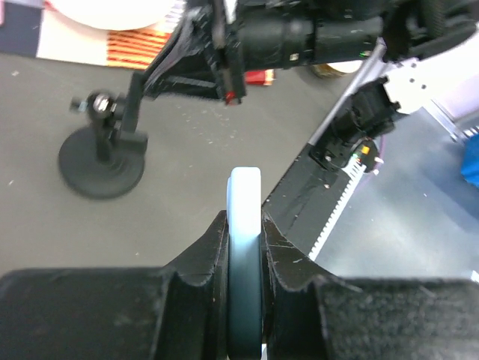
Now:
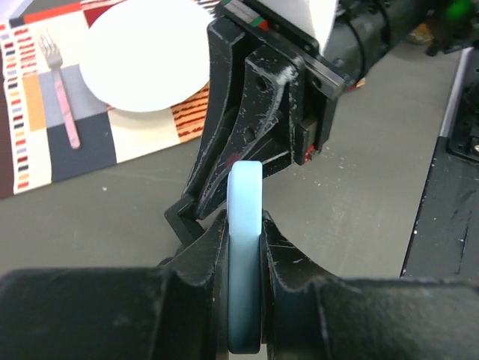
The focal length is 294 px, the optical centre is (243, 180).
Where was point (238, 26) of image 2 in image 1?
moved
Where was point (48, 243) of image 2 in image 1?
out of view
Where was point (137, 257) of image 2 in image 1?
[27, 143]
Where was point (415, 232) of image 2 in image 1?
[267, 200]
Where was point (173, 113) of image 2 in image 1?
[108, 39]
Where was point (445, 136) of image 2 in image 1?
[312, 144]
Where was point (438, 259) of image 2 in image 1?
[276, 223]
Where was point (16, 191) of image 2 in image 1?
out of view
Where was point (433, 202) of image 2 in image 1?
[287, 185]
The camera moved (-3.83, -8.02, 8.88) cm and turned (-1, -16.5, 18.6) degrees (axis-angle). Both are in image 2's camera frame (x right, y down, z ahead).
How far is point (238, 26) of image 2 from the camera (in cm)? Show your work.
In image 1: it moved, so can't triangulate
Depth ≈ 14.2 cm
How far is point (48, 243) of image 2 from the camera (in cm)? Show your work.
In image 1: out of view, so can't triangulate
Depth ≈ 37.8 cm
